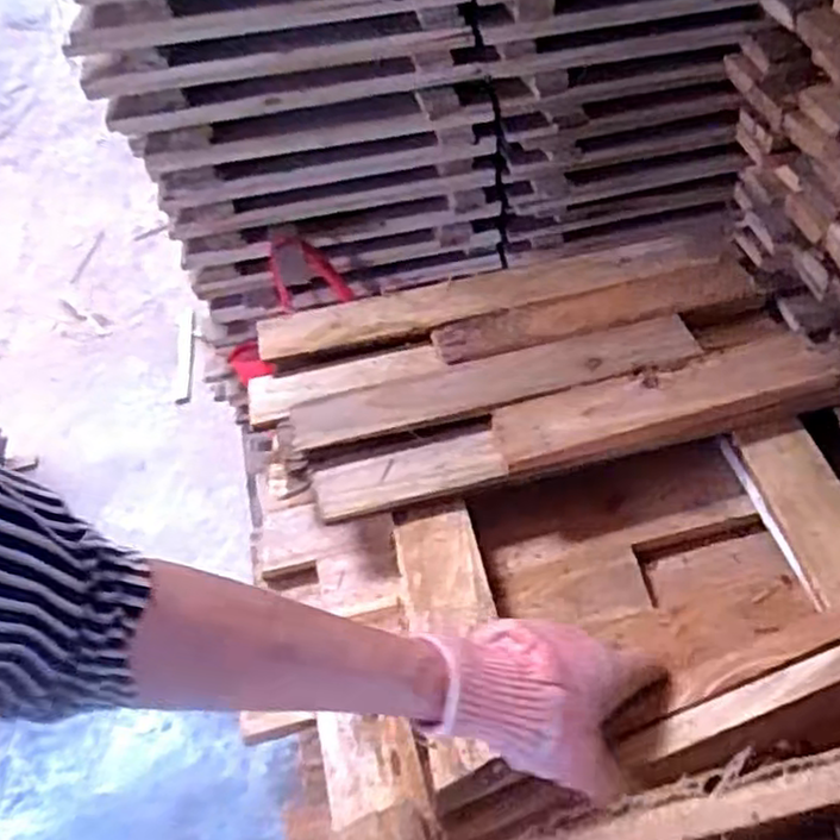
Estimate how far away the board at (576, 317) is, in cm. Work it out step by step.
Endpoints: (434, 343), (752, 277)
Actual size: about 32.0 cm
Size in the image = sqrt((752 - 434)^2 + (343 - 277)^2) = 325 px
Focal length: about 820 px
Distance from the camera = focal length * actual size / size in the image = 820 * 32.0 / 325 = 80.7 cm
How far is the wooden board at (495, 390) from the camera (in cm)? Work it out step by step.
Endpoints: (293, 434), (689, 335)
Actual size: about 37.2 cm
Size in the image = sqrt((689 - 293)^2 + (434 - 335)^2) = 408 px
Distance from the camera = focal length * actual size / size in the image = 820 * 37.2 / 408 = 74.8 cm
